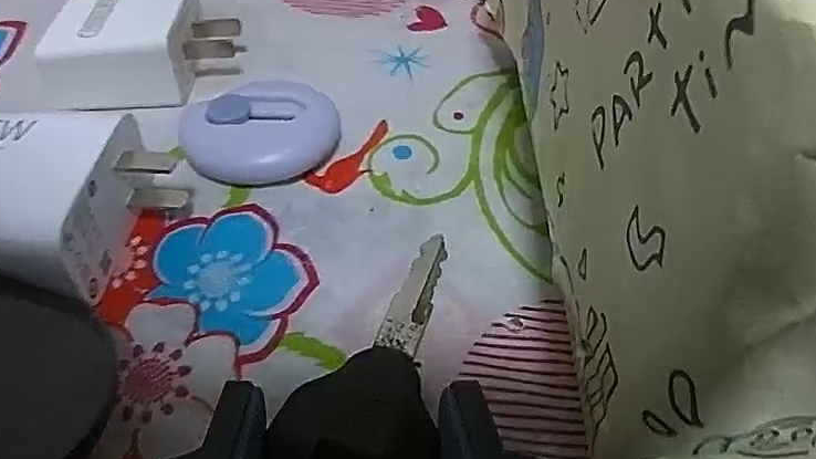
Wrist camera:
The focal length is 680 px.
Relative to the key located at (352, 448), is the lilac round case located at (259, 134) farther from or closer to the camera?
farther
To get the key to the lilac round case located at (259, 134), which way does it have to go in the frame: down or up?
up
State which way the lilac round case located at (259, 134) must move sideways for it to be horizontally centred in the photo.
right
